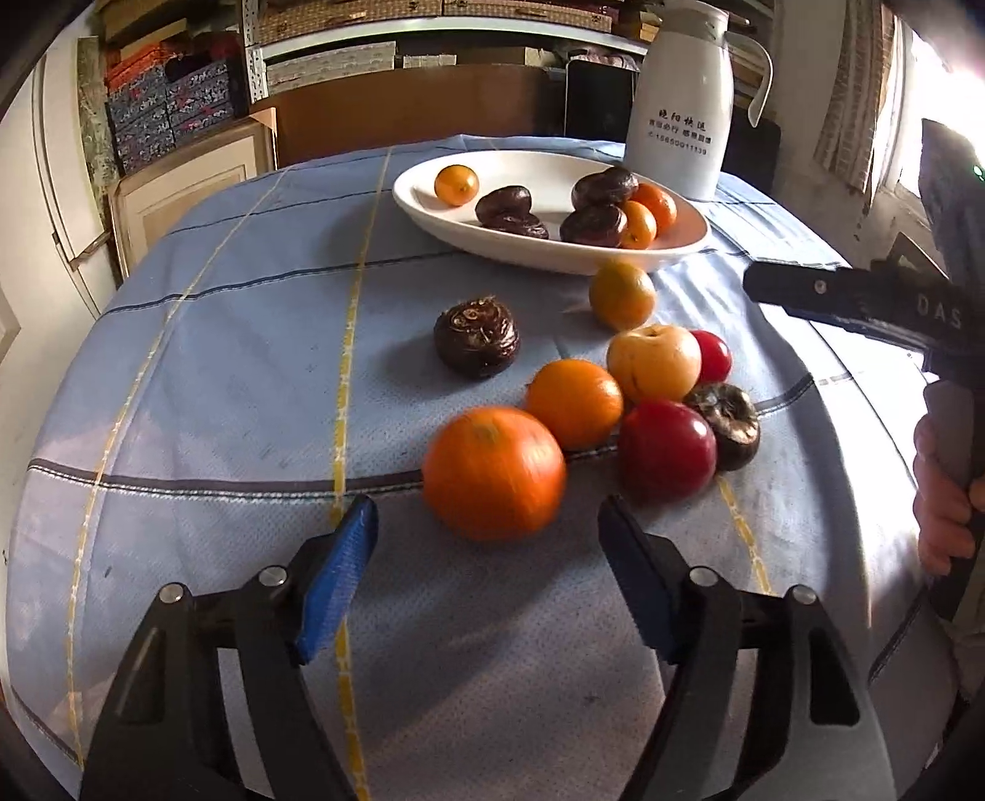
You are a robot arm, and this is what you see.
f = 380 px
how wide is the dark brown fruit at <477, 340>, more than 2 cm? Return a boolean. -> true
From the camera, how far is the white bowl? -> 34.4 cm
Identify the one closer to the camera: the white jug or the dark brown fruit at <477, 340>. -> the dark brown fruit
